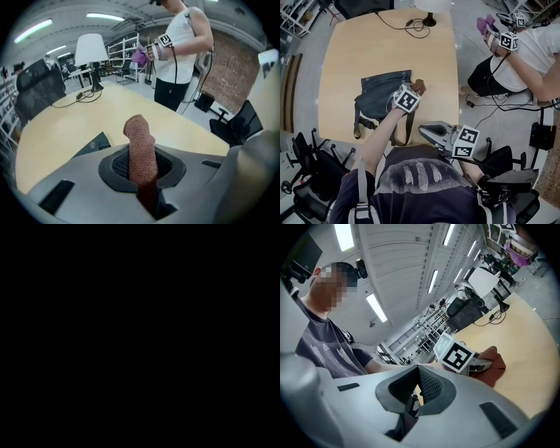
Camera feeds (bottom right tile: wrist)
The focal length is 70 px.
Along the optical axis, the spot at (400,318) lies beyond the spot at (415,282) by 1.4 m.
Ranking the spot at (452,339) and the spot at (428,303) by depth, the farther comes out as the spot at (428,303).
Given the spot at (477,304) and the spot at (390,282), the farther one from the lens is the spot at (390,282).
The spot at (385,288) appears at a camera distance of 1.7 m.
